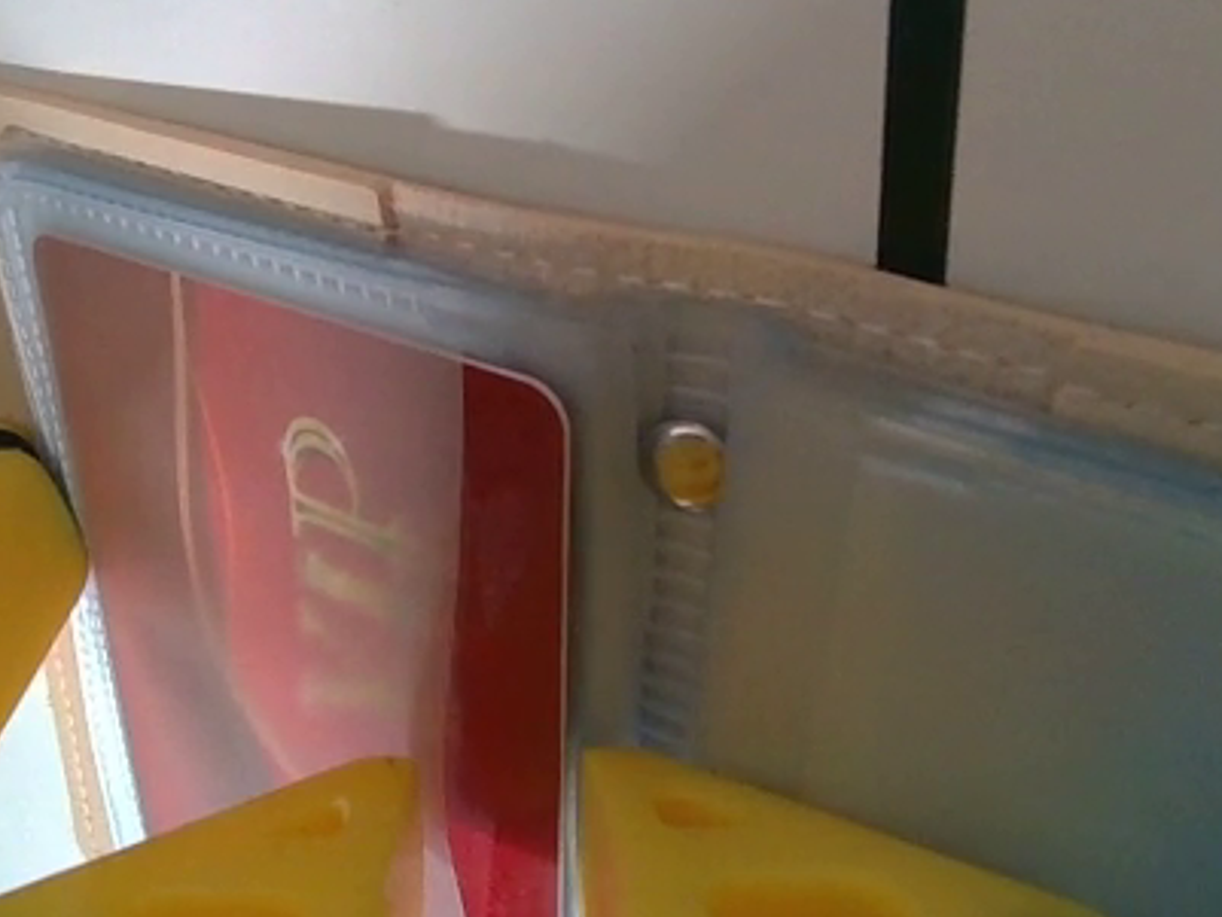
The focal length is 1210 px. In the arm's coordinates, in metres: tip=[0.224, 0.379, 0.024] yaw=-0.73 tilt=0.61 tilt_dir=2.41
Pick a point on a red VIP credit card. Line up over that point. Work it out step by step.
Red VIP credit card: pixel (324, 501)
Where the gripper would land: (507, 806)
Offset right in the image ≈ -0.017 m
Offset up in the image ≈ 0.021 m
Image right, in the arm's axes = (cos(yaw), sin(yaw)) = (cos(-0.73), sin(-0.73)) = (0.745, -0.667)
Image up, in the arm's axes = (-sin(yaw), cos(yaw)) = (0.667, 0.745)
Move = offset right × image right + offset up × image up = -0.017 × (0.745, -0.667) + 0.021 × (0.667, 0.745) = (0.001, 0.027) m
Goal = tip + move = (0.224, 0.379) + (0.001, 0.027) = (0.225, 0.406) m
Length of the move = √(0.001² + 0.027²) = 0.027 m
Lined up to begin with (within 0.02 m)? 0.027 ≥ 0.02, so no
